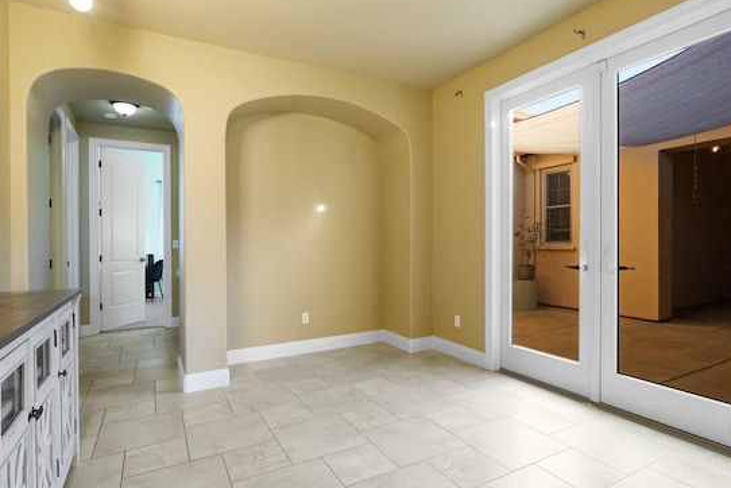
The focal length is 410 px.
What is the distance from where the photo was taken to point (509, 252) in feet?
12.2

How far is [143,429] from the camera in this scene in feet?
8.80

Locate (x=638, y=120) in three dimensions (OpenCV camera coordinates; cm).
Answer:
(190, -86, 281)

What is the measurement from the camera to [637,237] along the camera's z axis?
9.33 feet

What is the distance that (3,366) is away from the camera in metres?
1.22

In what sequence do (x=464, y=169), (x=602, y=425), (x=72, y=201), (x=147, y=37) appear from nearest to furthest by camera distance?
(x=602, y=425), (x=147, y=37), (x=464, y=169), (x=72, y=201)

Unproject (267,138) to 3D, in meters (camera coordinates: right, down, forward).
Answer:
(-1.01, -1.09, 4.30)

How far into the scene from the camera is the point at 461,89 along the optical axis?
415cm

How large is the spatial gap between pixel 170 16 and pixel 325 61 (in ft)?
4.29

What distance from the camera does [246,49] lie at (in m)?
3.60

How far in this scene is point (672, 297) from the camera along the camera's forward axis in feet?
10.4

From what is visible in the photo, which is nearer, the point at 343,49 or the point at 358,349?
the point at 343,49

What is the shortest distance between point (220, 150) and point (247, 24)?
1005 millimetres

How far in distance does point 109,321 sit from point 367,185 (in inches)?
153

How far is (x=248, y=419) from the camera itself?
2807 mm

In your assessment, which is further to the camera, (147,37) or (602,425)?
(147,37)

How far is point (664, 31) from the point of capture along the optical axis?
8.25 feet

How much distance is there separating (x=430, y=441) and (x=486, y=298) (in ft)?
5.57

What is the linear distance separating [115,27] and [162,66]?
0.39m

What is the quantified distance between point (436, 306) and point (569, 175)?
1958mm

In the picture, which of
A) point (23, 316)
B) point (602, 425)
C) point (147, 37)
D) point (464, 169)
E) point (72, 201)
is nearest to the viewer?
point (23, 316)

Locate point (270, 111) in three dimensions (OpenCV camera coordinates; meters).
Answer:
(-0.97, -1.36, 4.25)
